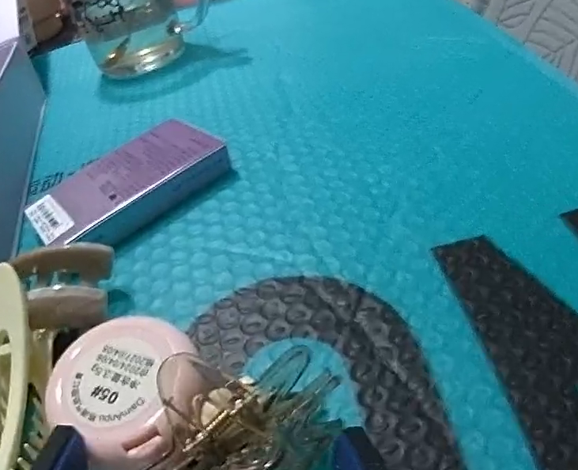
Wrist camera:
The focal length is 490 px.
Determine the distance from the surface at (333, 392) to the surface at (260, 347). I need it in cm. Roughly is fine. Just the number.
3
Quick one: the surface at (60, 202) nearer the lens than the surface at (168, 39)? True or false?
True
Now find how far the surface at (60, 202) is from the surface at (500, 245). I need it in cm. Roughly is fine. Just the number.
18
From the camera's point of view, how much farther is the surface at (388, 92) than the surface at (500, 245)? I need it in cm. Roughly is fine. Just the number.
9
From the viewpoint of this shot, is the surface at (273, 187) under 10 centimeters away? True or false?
False
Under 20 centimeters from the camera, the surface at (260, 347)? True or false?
True
